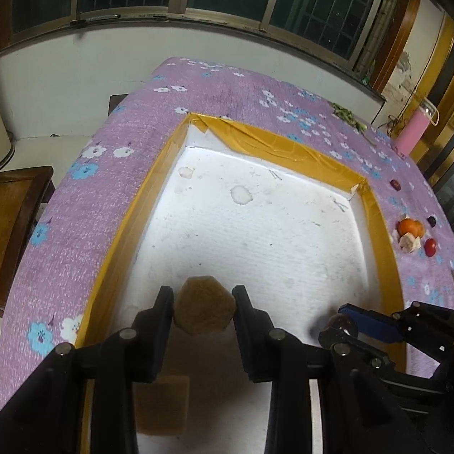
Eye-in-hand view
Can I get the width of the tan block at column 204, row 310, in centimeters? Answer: approximately 2.9 cm
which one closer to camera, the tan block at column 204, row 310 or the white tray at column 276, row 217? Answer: the tan block
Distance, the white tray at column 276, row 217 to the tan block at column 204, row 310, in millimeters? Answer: approximately 129 mm
